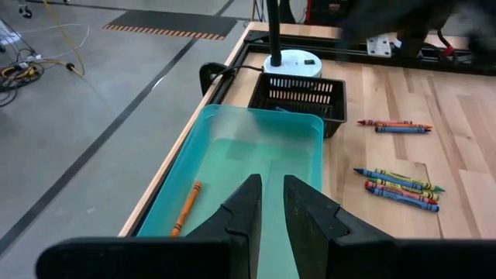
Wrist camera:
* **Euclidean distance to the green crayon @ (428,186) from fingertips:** 13 inches
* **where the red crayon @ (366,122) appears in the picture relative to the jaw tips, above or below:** above
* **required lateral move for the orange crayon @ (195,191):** left
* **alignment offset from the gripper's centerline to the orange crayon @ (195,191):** left by 3 inches; down by 5 inches
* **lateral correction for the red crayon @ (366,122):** right
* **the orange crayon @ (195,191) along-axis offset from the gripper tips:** 8 inches
